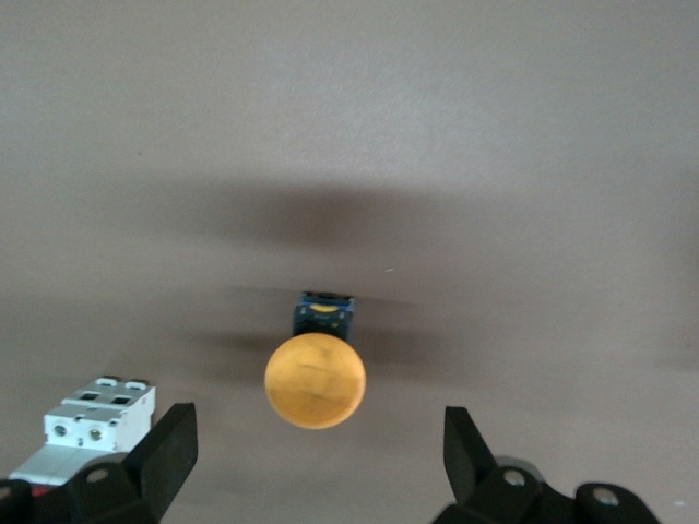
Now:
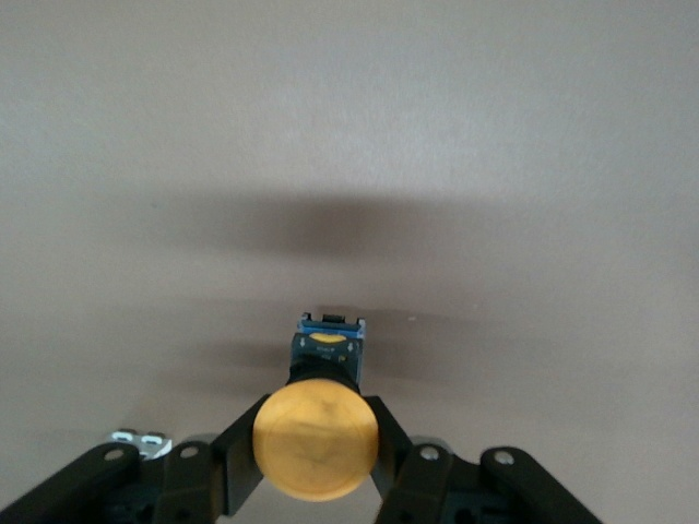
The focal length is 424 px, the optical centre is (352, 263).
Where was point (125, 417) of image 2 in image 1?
[108, 365]
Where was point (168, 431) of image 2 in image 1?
[152, 379]
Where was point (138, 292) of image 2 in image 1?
[122, 239]
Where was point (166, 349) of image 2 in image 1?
[150, 297]
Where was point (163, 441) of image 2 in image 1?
[146, 387]
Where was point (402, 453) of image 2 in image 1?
on the gripper
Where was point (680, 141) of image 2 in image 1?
[648, 103]
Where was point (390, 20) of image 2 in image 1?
out of view
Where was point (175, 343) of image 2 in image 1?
[159, 291]
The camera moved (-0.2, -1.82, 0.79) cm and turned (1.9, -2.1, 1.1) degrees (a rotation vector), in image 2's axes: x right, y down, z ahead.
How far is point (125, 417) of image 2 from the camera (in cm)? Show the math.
In image 1: (108, 365)
Lens distortion: small
Corrected for the turn = (108, 365) rotated by (-1.9, 2.1, -1.1) degrees = (128, 382)
Shift in y = 382 - 417 = -35 px
Pixels from centre = 382 - 263 = 119 px
Depth = (focal length × move down - pixels from centre × move ahead) / shift = (424 × (-1.82) - 119 × 0.79) / (-35) = (-771.68 - 94.01) / (-35) = -865.69 / (-35) = 24.7 cm
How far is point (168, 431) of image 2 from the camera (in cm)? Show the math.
In image 1: (152, 379)
Lens distortion: small
Corrected for the turn = (152, 379) rotated by (-1.9, 2.1, -1.1) degrees = (171, 396)
Shift in y = 396 - 431 = -35 px
Pixels from centre = 396 - 263 = 133 px
Depth = (focal length × move down - pixels from centre × move ahead) / shift = (424 × (-1.82) - 133 × 0.79) / (-35) = (-771.68 - 105.07) / (-35) = -876.75 / (-35) = 25.1 cm
